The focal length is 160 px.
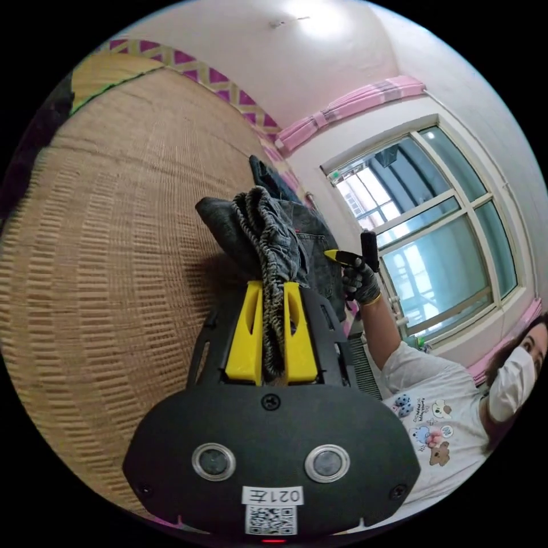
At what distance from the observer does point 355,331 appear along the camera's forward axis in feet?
5.272

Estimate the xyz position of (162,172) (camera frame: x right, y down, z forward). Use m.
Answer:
(-0.219, -0.205, 0.221)

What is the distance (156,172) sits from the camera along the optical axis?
0.690 feet

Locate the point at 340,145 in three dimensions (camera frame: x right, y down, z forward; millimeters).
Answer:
(817, -1702, 1521)

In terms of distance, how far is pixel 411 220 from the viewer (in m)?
1.483

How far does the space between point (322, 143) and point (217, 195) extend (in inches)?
85.44

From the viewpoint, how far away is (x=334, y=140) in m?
1.541

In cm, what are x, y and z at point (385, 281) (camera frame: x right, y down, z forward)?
(120.9, 2.1, 154.0)

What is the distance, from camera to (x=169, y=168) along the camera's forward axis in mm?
238

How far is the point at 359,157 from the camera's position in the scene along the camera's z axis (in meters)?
1.584

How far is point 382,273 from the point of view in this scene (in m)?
1.572

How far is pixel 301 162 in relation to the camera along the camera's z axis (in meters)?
1.791

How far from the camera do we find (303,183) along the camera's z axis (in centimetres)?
181.0
